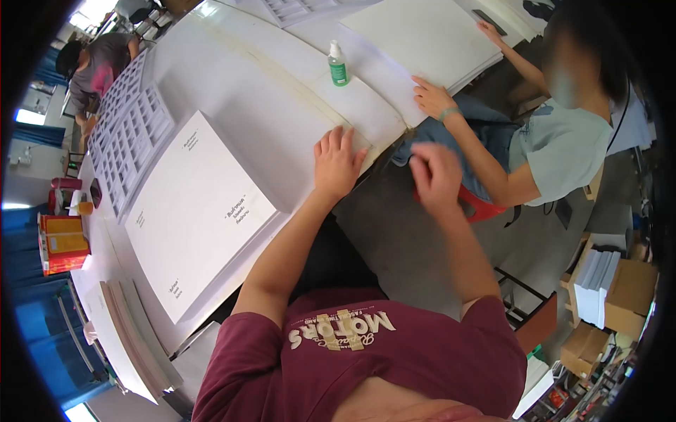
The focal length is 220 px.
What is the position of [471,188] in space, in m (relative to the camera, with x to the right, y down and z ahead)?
(0.465, -0.100, 0.635)

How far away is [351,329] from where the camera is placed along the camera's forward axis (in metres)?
0.257

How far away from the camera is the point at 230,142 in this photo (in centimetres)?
46.5

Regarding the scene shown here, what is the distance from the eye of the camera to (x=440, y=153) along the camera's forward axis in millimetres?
286

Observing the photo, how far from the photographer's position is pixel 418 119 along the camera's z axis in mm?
446

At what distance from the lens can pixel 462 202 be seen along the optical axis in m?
0.939

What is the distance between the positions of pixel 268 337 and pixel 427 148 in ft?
1.081

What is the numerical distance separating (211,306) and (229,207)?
29.3cm

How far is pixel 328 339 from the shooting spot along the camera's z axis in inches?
9.25

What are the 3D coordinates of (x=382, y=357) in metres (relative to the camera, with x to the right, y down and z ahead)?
(0.051, 0.151, 0.194)

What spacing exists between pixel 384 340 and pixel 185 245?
43.0 cm

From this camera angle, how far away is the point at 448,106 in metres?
0.363

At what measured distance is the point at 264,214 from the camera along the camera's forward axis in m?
0.374

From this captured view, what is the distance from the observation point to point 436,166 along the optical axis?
0.947ft

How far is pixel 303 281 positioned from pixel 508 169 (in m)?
0.639

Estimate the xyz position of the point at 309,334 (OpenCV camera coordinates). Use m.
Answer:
(-0.032, 0.144, 0.237)
